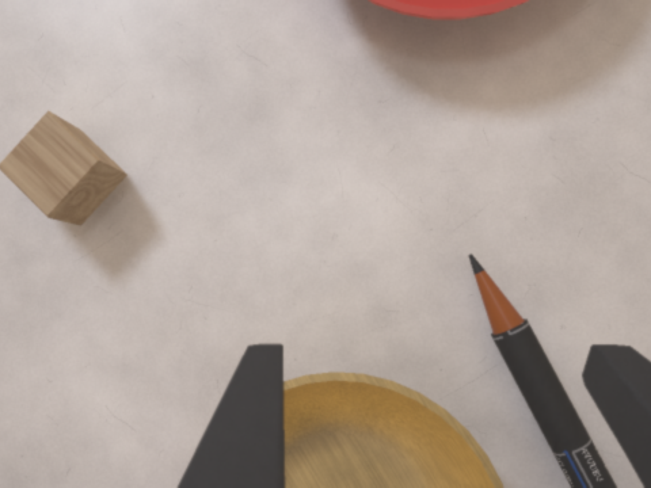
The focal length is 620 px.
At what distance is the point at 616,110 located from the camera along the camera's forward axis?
0.25m

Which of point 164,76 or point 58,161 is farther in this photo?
point 164,76

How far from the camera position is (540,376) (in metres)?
0.23

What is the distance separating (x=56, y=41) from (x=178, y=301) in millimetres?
127

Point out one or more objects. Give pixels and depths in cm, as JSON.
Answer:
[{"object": "marker", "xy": [541, 388], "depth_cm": 22.9}, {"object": "block", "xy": [61, 170], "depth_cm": 22.8}]

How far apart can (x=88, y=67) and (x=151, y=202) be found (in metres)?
0.07

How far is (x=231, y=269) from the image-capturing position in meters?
0.25

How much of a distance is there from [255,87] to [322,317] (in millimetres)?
100

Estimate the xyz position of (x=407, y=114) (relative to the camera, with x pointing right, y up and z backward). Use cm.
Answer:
(3.3, 5.3, -25.4)

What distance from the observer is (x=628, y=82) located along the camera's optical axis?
25.1cm

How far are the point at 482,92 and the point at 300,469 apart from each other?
0.17 metres

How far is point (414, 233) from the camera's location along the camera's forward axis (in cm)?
25.0

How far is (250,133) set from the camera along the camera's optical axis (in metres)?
0.26

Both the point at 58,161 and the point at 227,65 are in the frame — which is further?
the point at 227,65

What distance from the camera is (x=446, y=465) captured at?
230 mm

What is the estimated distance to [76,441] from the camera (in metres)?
0.25

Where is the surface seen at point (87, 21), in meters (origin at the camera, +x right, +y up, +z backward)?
(-0.104, 0.098, -0.264)
